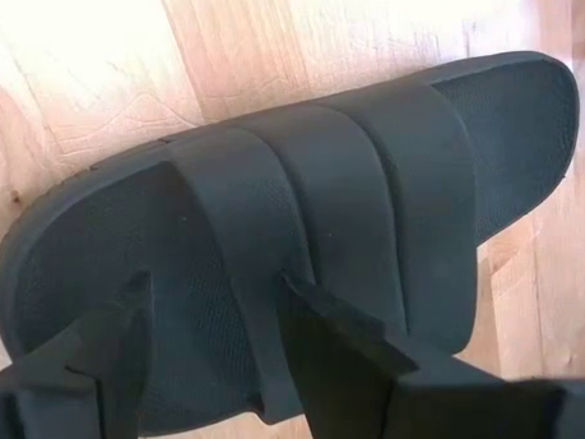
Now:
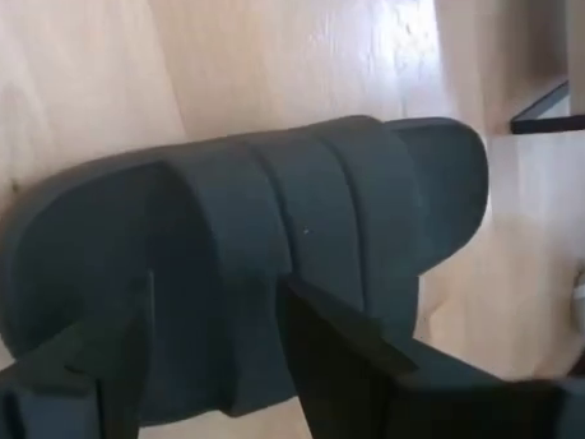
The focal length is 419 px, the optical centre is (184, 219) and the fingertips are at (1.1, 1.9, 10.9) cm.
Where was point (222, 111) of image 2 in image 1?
[246, 85]
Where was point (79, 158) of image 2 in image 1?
[84, 162]
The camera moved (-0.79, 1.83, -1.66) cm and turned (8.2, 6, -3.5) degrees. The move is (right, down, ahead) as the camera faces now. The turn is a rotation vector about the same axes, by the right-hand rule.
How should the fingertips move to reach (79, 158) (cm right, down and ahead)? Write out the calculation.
Match in image 1: (84, 162)
Lens distortion: small
With the camera's turn undone = (84, 162) rotated by (-8.2, -6, 3.5) degrees = (39, 214)
Shift in y = 214 − 158 = 56 px
Pixels from centre = 214 − 219 = -5 px
Depth = (focal length × move down − pixels from centre × move ahead) ÷ shift = (419 × 1.83 − (-5) × (-1.66)) ÷ 56 = (766.77 − 8.3) ÷ 56 = 758.47 ÷ 56 = 13.5 cm
Right of the camera = (x − centre x) × depth ÷ focal length = (79 − 184) × 13.5 ÷ 419 = -3.4 cm
Down from the camera = (y − centre y) × depth ÷ focal length = (158 − 219) × 13.5 ÷ 419 = -2.0 cm
From the fingertips = (right, down, depth) − fingertips = (-3.4, -2.0, 13.5) − (1.1, 1.9, 10.9) = (-4.5, -3.9, 2.6) cm
Between the fingers? no
